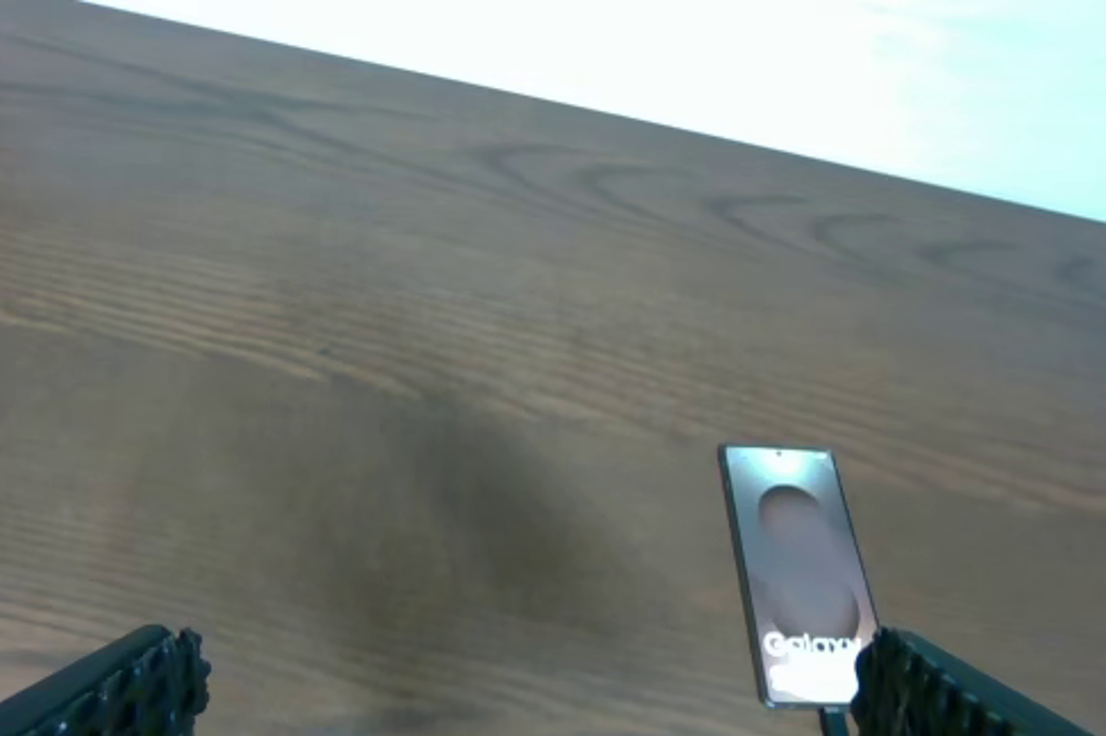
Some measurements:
What's the distance from my viewpoint to the phone at pixel (x=800, y=559) in m? Answer: 0.447m
how long is the thing, the phone at pixel (x=800, y=559)
Give it in m. Answer: 0.161m
